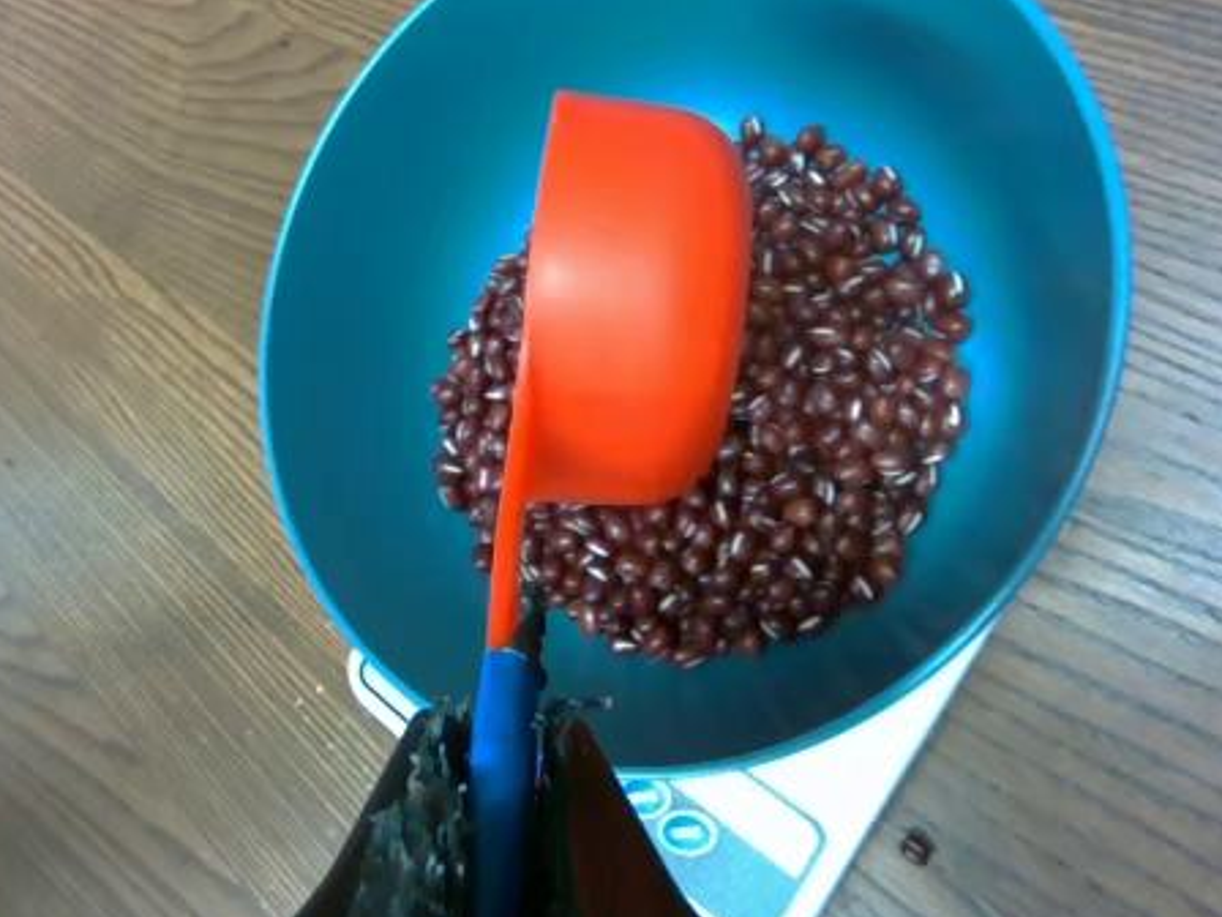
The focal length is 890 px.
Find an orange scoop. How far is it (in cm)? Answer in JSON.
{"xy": [634, 298], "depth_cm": 11.2}
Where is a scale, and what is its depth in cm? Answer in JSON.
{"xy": [762, 825], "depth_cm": 21.6}
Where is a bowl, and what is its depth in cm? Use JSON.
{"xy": [896, 45], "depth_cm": 17.2}
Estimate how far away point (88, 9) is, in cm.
43.4
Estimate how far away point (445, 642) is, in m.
0.190
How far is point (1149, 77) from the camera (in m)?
0.214
